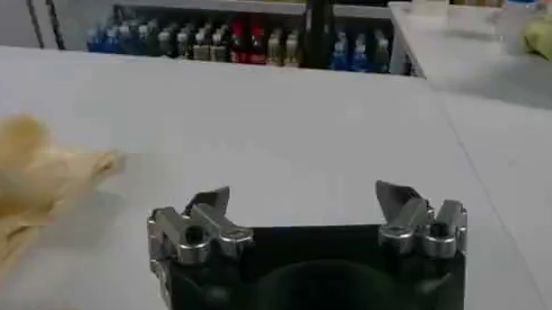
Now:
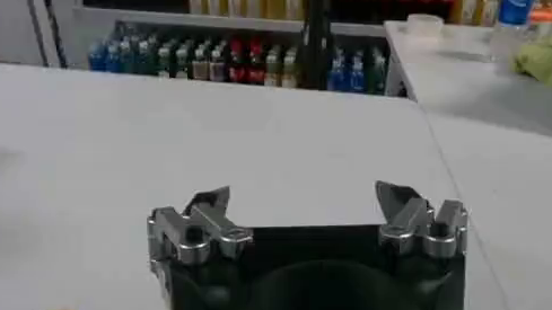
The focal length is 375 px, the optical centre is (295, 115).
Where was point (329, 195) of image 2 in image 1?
[343, 172]
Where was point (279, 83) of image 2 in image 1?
[281, 64]
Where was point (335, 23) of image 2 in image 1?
[338, 5]
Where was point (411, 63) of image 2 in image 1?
[418, 44]
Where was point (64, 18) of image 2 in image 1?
[61, 3]
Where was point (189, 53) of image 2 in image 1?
[189, 37]
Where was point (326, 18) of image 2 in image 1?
[329, 1]
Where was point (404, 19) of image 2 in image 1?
[409, 0]
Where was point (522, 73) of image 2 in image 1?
[531, 52]
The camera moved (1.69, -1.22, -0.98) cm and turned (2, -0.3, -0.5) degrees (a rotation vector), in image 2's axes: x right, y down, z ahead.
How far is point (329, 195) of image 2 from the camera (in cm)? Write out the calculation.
Same point in image 1: (343, 172)
Lens distortion: small
With the camera's turn undone = (343, 172) rotated by (-2, 0.3, 0.5) degrees = (345, 186)
Shift in x = 345 - 329 = 16 px
Pixels from centre = 345 - 295 = 50 px
Depth = (focal length * move right - pixels from centre * move ahead) / shift = (375 * 1.69 - 50 * (-0.98)) / 16 = (633.75 - (-49)) / 16 = 682.75 / 16 = 42.7 cm
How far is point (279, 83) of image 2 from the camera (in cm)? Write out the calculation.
Same point in image 1: (281, 64)
Lens distortion: small
With the camera's turn undone = (281, 64) rotated by (-2, 0.3, 0.5) degrees = (283, 77)
Shift in y = 77 - 83 = -6 px, too small to triangulate
Estimated depth: about 148.0 cm
